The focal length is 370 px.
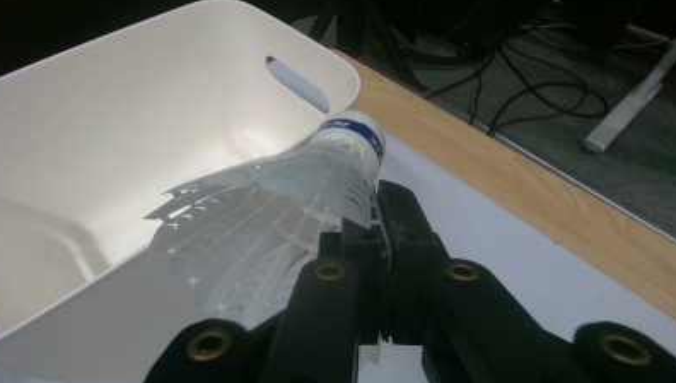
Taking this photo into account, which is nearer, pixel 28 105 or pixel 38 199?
pixel 28 105

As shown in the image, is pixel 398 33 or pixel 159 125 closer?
pixel 159 125

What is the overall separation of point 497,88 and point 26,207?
5.018 ft

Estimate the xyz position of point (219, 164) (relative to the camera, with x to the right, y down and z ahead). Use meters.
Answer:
(-0.126, -0.028, 0.395)

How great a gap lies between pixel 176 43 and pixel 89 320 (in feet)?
0.752

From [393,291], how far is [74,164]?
332mm

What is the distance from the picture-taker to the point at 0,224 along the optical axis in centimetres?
27.7

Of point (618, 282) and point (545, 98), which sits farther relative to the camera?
point (545, 98)

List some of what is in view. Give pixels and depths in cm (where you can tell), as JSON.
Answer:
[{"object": "white bin", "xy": [104, 117], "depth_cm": 30.5}, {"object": "white shuttlecock", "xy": [318, 194]}]

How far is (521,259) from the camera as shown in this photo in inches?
12.87

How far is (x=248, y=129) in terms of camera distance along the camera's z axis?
397mm

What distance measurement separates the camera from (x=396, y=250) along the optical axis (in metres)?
0.078

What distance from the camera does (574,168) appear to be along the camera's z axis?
1.218 metres

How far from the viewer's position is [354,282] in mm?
69

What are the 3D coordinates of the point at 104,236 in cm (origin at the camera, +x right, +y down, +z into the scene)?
(-21.8, 4.2, 34.4)

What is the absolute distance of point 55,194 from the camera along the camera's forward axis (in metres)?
0.312

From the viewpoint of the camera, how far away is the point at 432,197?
0.369 meters

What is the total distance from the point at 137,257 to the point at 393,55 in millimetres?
1409
